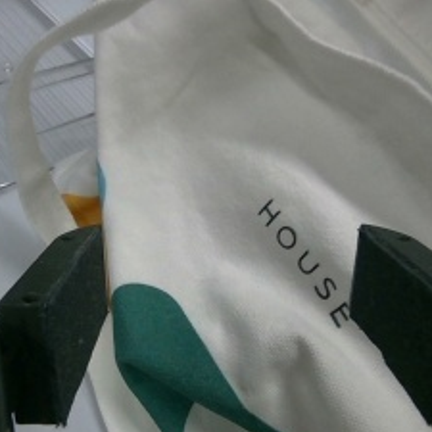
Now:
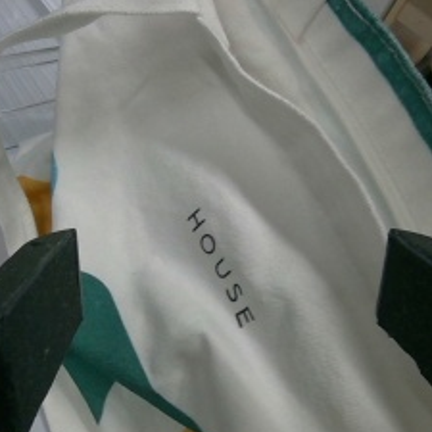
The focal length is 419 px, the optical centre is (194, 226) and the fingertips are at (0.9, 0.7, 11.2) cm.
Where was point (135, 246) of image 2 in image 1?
[200, 252]
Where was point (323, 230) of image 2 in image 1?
[423, 205]
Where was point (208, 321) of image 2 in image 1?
[301, 324]
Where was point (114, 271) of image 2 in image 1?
[180, 281]
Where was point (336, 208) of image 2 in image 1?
out of view
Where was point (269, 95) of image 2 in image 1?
[348, 56]
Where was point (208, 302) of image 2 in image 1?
[295, 303]
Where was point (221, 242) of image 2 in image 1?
[303, 233]
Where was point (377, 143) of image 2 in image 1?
out of view
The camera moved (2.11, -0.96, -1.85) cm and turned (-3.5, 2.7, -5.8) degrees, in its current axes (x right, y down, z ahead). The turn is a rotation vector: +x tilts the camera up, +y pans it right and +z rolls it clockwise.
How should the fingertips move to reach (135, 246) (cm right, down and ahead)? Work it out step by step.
Same point in image 1: (200, 252)
Lens distortion: small
Corrected for the turn = (200, 252) rotated by (3.5, -2.7, 5.8) degrees = (179, 226)
Shift in x = 179 − 135 = 44 px
Pixels from centre = 179 − 194 = -15 px
Depth = (focal length × move right − pixels from centre × move ahead) ÷ shift = (419 × 2.11 − (-15) × (-1.85)) ÷ 44 = (884.09 − 27.75) ÷ 44 = 856.34 ÷ 44 = 19.5 cm
Right of the camera = (x − centre x) × depth ÷ focal length = (135 − 194) × 19.5 ÷ 419 = -2.7 cm
Down from the camera = (y − centre y) × depth ÷ focal length = (246 − 226) × 19.5 ÷ 419 = 0.9 cm
From the fingertips = (right, down, depth) − fingertips = (-2.7, 0.9, 19.5) − (0.9, 0.7, 11.2) = (-3.6, 0.2, 8.3) cm
Is that point where the fingertips would close? no
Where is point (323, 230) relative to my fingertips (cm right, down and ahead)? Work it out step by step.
Same point in image 1: (423, 205)
Lens distortion: small
Corrected for the turn = (423, 205) rotated by (3.5, -2.7, 5.8) degrees = (401, 202)
Shift in x = 401 − 323 = 78 px
Pixels from centre = 401 − 194 = 207 px
Depth = (focal length × move right − pixels from centre × move ahead) ÷ shift = (419 × 2.11 − 207 × (-1.85)) ÷ 78 = (884.09 − (-382.95)) ÷ 78 = 1267.04 ÷ 78 = 16.2 cm
Right of the camera = (x − centre x) × depth ÷ focal length = (323 − 194) × 16.2 ÷ 419 = 5.0 cm
Down from the camera = (y − centre y) × depth ÷ focal length = (230 − 226) × 16.2 ÷ 419 = 0.2 cm
From the fingertips = (right, down, depth) − fingertips = (5.0, 0.2, 16.2) − (0.9, 0.7, 11.2) = (4.1, -0.5, 5.0) cm
Is that point where the fingertips would close? no
